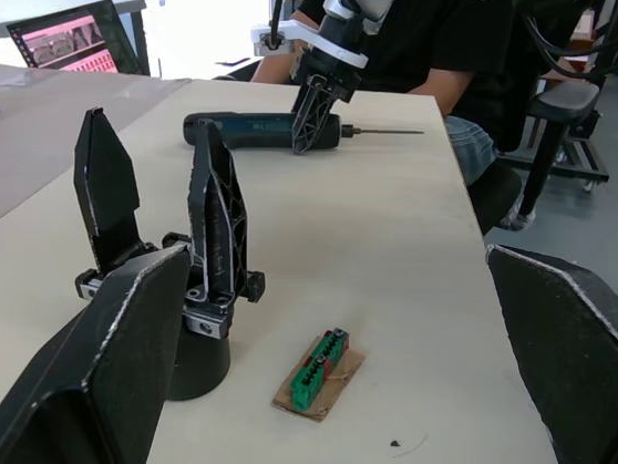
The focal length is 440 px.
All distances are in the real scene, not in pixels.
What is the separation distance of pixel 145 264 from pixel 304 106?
39.1 centimetres

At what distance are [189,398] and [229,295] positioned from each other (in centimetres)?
7.0

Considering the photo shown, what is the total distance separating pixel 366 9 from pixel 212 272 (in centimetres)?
32.7

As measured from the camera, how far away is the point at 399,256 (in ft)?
1.08

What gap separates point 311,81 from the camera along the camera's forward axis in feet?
1.40

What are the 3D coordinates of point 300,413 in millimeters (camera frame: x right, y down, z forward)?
(-4, 90, 215)

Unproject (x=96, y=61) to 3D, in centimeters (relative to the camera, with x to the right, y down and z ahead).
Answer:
(-46.8, -37.6, 95.2)

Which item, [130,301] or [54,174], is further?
[54,174]

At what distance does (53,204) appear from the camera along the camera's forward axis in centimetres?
38.0

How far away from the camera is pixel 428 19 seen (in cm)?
86.5

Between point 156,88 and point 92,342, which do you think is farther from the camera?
point 156,88

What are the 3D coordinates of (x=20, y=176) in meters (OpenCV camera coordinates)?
(-0.281, -0.054, 0.419)

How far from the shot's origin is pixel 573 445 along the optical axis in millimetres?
73

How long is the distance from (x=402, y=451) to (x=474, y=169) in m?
0.82

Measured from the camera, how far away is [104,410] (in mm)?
61

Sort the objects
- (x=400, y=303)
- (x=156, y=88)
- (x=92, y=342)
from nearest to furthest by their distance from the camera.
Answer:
(x=92, y=342)
(x=400, y=303)
(x=156, y=88)

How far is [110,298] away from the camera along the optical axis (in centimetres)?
7.0

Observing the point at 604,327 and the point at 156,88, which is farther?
the point at 156,88

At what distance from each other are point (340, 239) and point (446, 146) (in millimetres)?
237

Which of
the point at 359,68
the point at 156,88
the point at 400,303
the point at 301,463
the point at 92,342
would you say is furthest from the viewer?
the point at 156,88

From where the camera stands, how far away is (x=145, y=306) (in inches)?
2.93

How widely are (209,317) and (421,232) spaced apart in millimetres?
221

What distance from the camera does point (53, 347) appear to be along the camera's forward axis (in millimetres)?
63
